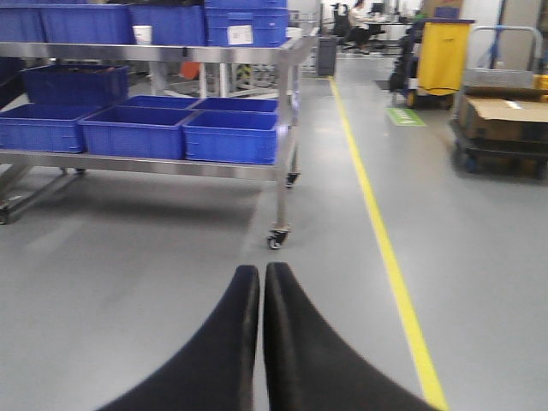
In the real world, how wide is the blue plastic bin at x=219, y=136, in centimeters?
39.9 cm
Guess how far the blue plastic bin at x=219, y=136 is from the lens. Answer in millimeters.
1834 mm
